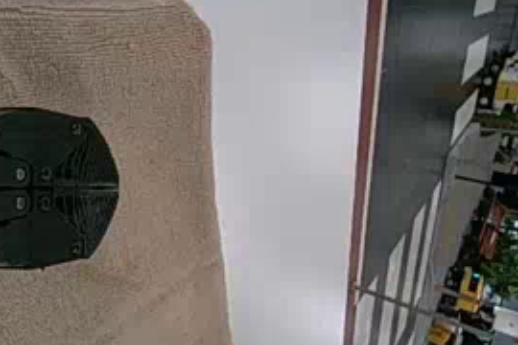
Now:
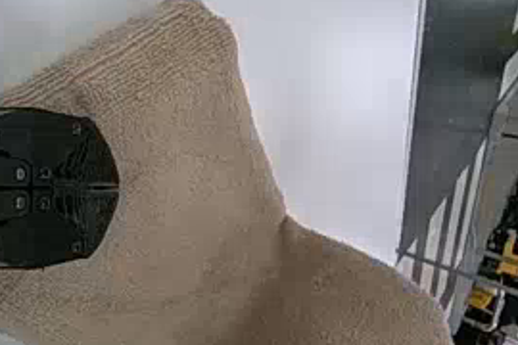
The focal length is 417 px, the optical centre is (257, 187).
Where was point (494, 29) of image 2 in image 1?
[444, 80]
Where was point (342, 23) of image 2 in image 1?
[293, 97]
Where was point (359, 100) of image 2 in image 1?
[309, 158]
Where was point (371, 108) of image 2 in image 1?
[320, 164]
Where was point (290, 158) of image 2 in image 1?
[248, 210]
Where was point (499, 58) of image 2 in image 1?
[451, 106]
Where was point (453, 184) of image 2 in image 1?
[411, 223]
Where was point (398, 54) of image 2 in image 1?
[344, 118]
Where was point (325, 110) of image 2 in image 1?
[278, 168]
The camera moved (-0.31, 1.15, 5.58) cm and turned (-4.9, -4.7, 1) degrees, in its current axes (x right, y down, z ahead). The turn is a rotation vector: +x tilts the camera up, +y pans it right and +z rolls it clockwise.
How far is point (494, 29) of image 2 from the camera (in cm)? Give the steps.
Same point in image 1: (444, 80)
Lens distortion: small
With the camera's turn undone = (444, 80) rotated by (4.9, 4.7, -1) degrees = (490, 32)
Parallax in x = 490 − 494 = -4 px, too small to triangulate
Depth by eye ≈ 466.9 cm
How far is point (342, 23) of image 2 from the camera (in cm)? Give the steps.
Same point in image 1: (293, 97)
Lens distortion: small
With the camera's turn undone = (293, 97) rotated by (4.9, 4.7, -1) degrees = (327, 57)
Parallax in y = 57 − 23 = 34 px
Pixels from centre = 57 − 187 = -130 px
Depth = (focal length × move down − pixels from centre × move ahead) / parallax = (417 × 1.15 − (-130) × 5.58) / 34 = (479.55 − (-725.4)) / 34 = 1204.95 / 34 = 35.4 cm
